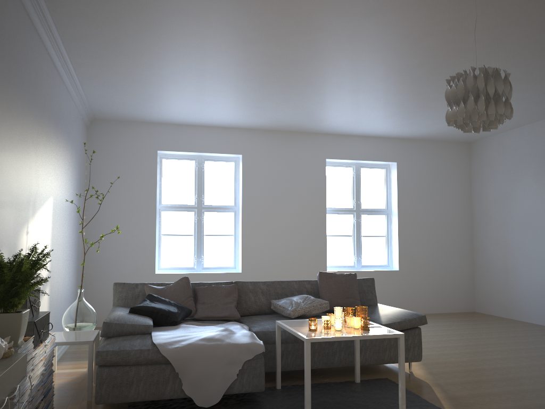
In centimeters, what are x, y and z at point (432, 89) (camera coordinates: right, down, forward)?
(176, -135, 520)

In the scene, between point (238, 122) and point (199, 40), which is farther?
point (238, 122)

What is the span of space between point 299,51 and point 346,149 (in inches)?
130

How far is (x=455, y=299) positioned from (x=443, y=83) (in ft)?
13.0

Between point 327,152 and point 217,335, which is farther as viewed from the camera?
point 327,152

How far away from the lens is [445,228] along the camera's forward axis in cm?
767

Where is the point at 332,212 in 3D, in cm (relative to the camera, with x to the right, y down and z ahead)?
(95, 1, 745)

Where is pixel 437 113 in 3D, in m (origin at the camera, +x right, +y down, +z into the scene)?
(2.14, -1.28, 6.12)

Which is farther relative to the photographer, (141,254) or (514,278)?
(514,278)

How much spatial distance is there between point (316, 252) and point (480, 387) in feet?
12.2

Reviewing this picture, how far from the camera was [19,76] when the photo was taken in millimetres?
3112

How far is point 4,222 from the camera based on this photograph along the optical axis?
2.85 meters

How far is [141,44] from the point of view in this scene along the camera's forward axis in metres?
4.03

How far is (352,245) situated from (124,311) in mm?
4527

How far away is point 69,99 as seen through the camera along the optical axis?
16.5ft

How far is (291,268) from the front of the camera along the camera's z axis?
6980 mm

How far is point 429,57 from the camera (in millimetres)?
4319

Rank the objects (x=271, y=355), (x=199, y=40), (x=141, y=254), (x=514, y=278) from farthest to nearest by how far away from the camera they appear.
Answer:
(x=514, y=278) > (x=141, y=254) > (x=199, y=40) > (x=271, y=355)

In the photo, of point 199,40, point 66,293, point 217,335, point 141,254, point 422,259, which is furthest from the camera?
point 422,259

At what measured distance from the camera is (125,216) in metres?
6.44

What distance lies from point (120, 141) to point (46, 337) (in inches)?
160

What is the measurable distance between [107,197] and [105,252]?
748 millimetres

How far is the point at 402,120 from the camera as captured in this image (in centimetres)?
648
